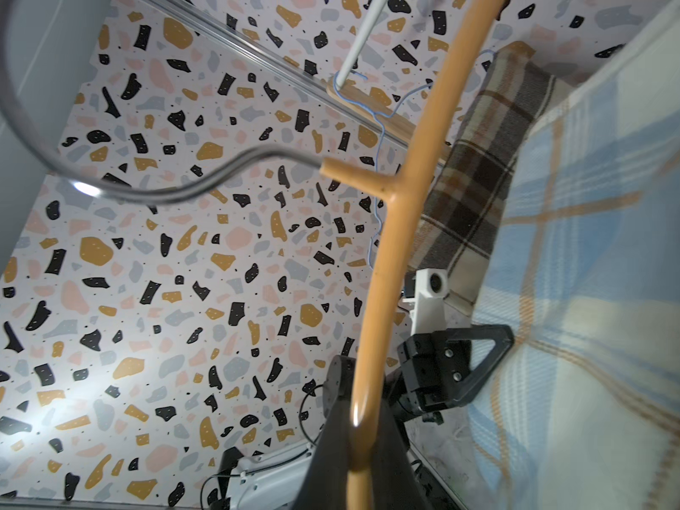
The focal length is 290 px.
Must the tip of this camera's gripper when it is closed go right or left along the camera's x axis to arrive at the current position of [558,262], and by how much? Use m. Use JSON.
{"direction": "right", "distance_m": 0.159}

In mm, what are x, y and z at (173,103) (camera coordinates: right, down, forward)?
(-389, -333, 701)

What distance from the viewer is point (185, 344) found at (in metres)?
0.712

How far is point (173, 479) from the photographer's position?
2.280ft

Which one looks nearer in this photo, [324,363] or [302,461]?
[302,461]

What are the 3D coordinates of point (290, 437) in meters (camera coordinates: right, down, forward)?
(-0.126, 0.450, 0.768)

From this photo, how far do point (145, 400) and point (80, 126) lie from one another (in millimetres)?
581

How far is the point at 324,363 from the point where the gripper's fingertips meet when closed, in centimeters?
73.7

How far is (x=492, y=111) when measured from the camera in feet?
1.440

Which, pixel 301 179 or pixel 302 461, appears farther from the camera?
pixel 301 179

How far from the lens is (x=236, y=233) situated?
744mm

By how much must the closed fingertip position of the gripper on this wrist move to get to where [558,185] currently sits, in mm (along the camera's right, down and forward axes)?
(171, -103, 126)

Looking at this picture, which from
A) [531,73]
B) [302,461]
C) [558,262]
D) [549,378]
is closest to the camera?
[549,378]

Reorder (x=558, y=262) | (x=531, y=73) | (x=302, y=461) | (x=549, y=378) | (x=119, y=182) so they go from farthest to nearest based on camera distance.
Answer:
(x=119, y=182)
(x=531, y=73)
(x=302, y=461)
(x=558, y=262)
(x=549, y=378)

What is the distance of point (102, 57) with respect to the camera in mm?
662

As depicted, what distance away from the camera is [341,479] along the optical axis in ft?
0.213

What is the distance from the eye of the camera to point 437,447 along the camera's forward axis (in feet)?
1.992

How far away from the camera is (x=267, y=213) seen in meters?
0.761

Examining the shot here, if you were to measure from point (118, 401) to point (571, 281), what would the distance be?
0.860 metres

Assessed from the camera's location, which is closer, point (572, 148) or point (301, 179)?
point (572, 148)

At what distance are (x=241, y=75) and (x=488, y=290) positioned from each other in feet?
2.464

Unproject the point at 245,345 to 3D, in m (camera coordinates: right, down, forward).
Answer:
(-0.235, 0.213, 0.746)

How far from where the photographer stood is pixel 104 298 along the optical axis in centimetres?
67.5

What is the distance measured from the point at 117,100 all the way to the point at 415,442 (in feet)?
3.293

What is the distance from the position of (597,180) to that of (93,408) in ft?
3.031

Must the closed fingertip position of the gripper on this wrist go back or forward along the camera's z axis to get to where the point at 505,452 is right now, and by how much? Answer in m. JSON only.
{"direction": "forward", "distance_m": 0.113}

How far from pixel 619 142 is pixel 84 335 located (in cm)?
90.8
